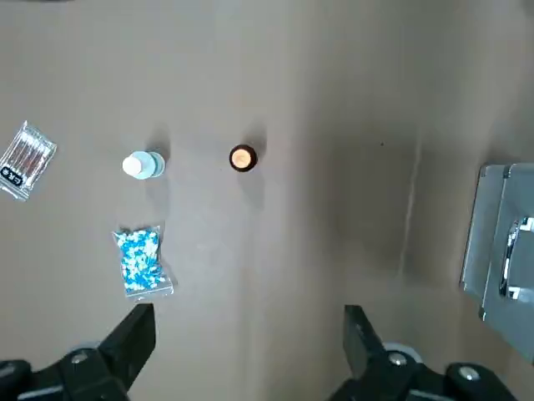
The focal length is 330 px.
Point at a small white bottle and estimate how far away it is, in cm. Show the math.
Pixel: (142, 164)
Edge pixels: (143, 151), (143, 179)
Apparent size = 179 − 151 = 28 px
True size ≈ 4.6 cm
Depth = focal length × true size ÷ apparent size = 330 × 4.6 ÷ 28 = 54.2 cm
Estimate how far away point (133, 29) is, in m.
0.563
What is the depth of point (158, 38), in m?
0.566
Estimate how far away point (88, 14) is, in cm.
55.9
